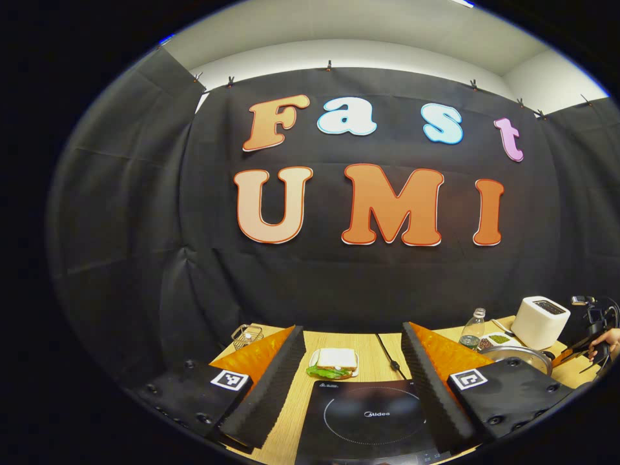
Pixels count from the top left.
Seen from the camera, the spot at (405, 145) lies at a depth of 23.2 inches.
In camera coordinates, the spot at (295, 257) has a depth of 28.1 inches.
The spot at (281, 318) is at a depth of 30.7 inches.
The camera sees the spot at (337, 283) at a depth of 27.4 inches.
